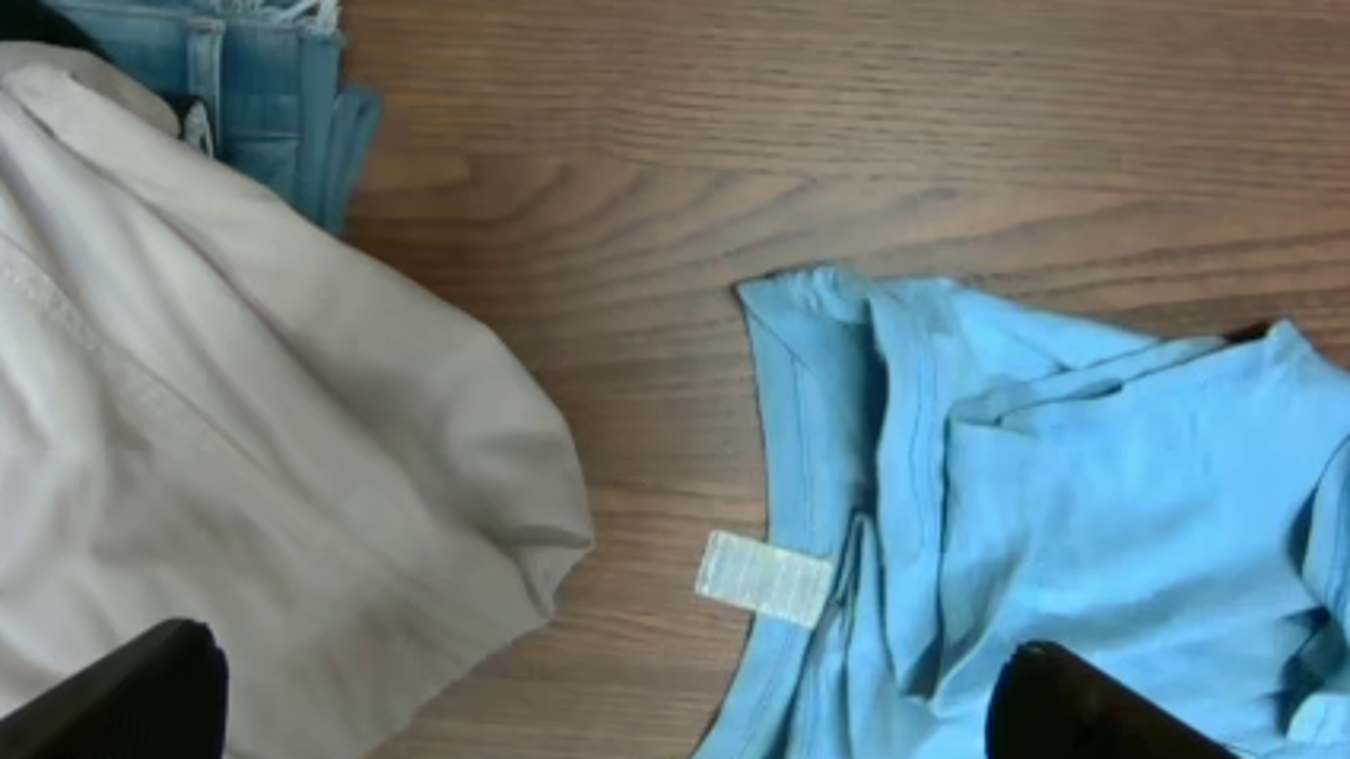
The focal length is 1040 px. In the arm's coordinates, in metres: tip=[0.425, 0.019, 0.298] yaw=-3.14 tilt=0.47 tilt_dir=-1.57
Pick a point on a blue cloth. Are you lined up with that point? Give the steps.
Blue cloth: at (1316, 547)
Going straight down, the gripper lands at: (613, 413)
Gap right in the picture ≈ 0.265 m
Gap up in the picture ≈ -0.047 m
Picture right, in the arm's axes = (cos(yaw), sin(yaw)) = (cos(-3.14), sin(-3.14)) = (-1.000, -0.002)
Picture up, in the arm's axes = (-sin(yaw), cos(yaw)) = (0.002, -1.000)
Move = gap right × picture right + gap up × picture up = 0.265 × (-1.000, -0.002) + (-0.047) × (0.002, -1.000) = (-0.265, 0.046) m
New position = tip + move = (0.425, 0.019) + (-0.265, 0.046) = (0.160, 0.065) m
Length of the move = √((-0.265)² + 0.046²) = 0.269 m
Lined up (within 0.02 m)? 0.269 ≥ 0.02, so no
